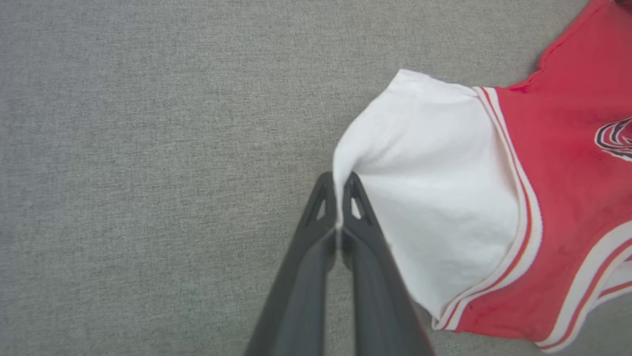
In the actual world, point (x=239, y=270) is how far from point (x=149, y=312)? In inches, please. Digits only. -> 1.9
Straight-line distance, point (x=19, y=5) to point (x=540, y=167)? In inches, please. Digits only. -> 13.6
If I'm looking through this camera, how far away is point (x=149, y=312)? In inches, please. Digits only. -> 6.0
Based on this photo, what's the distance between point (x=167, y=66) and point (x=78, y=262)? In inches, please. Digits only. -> 4.6
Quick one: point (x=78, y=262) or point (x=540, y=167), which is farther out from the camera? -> point (x=540, y=167)
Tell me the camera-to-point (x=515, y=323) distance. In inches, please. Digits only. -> 6.8
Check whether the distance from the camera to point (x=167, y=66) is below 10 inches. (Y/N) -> Y
